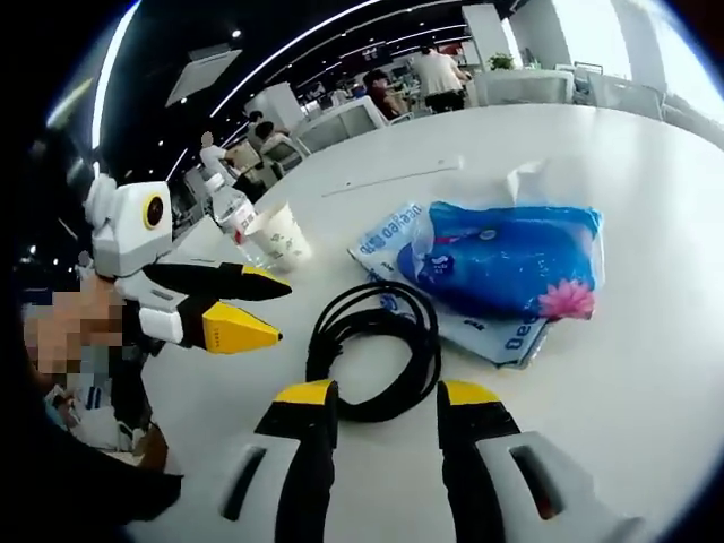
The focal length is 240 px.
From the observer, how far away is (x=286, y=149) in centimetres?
259.2

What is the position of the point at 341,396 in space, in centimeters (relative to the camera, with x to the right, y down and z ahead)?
(-3.3, 10.3, 17.9)

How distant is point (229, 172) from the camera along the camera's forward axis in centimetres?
215.2

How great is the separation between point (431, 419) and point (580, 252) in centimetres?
15.3

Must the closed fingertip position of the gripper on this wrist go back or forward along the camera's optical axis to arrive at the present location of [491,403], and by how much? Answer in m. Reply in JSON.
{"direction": "back", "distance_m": 0.050}

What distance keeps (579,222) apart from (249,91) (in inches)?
222.62

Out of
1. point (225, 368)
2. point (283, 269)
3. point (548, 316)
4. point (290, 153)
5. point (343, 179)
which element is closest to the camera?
point (548, 316)

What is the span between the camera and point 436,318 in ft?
0.588

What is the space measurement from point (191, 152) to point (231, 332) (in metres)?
5.681

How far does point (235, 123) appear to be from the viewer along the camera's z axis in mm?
3738

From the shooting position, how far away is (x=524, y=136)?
0.400 metres

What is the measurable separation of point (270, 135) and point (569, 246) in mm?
3485

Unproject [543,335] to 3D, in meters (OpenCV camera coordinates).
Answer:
(0.103, 0.039, 0.121)

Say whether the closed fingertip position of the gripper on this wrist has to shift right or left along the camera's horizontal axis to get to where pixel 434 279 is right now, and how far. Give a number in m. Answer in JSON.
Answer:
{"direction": "right", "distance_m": 0.031}

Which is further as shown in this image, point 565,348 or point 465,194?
point 465,194

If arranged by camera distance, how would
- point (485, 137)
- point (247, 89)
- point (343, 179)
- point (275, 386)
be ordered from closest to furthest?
point (275, 386) → point (485, 137) → point (343, 179) → point (247, 89)

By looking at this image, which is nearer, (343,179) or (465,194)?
(465,194)

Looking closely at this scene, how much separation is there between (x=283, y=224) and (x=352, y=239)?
0.101 meters

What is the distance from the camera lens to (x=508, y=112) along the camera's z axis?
56.6 centimetres

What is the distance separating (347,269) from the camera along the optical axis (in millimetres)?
296

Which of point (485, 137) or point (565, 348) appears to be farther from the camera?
point (485, 137)

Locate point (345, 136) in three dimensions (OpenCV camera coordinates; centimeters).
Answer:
(-17.3, -69.1, 104.6)

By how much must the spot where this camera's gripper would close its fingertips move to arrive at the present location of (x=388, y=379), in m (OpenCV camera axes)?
(-0.005, 0.029, 0.049)

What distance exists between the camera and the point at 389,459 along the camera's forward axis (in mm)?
131

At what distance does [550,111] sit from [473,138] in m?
0.418

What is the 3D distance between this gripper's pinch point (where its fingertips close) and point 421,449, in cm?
6.8

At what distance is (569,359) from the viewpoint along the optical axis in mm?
126
